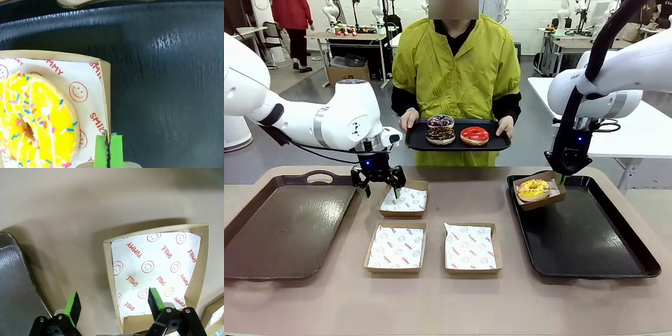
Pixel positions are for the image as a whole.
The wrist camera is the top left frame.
1. Where along the depth axis is the black tray at pixel (174, 76), counting from the camera? Say it as you would aloud.
Twenty-one centimetres.
2. Could you work out the distance between the cardboard box at pixel (86, 93) and the black tray at pixel (174, 76)? Say it as you would aloud.
Nine centimetres.
3. The point at (133, 146) is how far from the camera? Say it as you would aloud.
Twenty-four centimetres.
4. Which object lies further away from the lens, the cardboard box at pixel (86, 93) or the point at (176, 12)?
The point at (176, 12).
5. Estimate depth: the point at (101, 102). Say it as you would aloud.
Sixteen centimetres.
